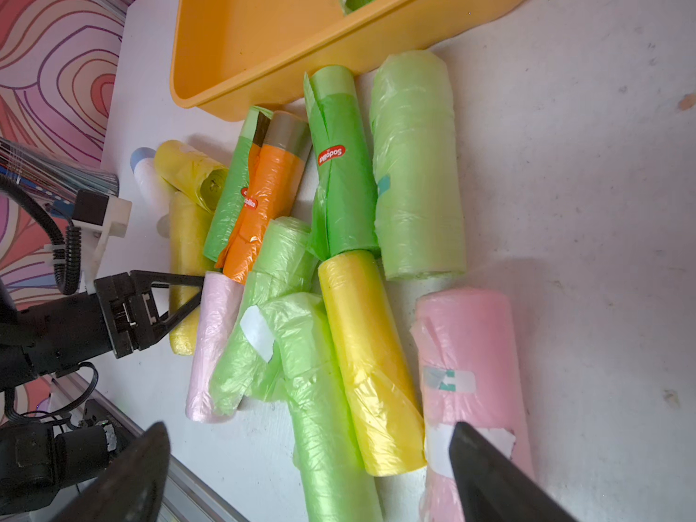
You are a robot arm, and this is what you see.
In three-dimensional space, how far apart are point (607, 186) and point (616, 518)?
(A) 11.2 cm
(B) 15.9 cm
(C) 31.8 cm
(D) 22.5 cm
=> B
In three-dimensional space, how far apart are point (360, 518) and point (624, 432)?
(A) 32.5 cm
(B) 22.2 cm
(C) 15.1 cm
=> C
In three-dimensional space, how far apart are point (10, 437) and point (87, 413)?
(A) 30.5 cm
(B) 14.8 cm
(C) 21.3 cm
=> B
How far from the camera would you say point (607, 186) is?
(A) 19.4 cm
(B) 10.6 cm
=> A
